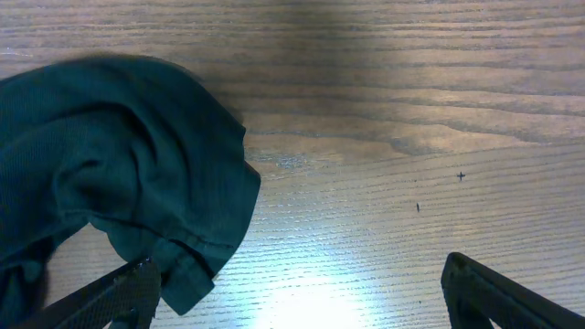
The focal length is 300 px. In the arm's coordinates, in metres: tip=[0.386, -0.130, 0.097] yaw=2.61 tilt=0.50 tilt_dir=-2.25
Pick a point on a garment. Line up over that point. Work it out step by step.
Garment: pixel (122, 149)
Going straight down, the gripper lands at: (280, 221)
Error right in the image ≈ -0.091 m
Error up in the image ≈ 0.044 m
Image right, in the arm's axes = (cos(yaw), sin(yaw)) = (cos(2.61), sin(2.61)) = (-0.862, 0.507)
Image up, in the arm's axes = (-sin(yaw), cos(yaw)) = (-0.507, -0.862)
Move = error right × image right + error up × image up = -0.091 × (-0.862, 0.507) + 0.044 × (-0.507, -0.862) = (0.056, -0.084) m
Target = tip + move = (0.386, -0.130) + (0.056, -0.084) = (0.442, -0.214) m
Distance to move = √(0.056² + (-0.084)²) = 0.101 m
Lined up already (within 0.02 m)? 0.101 ≥ 0.02, so no
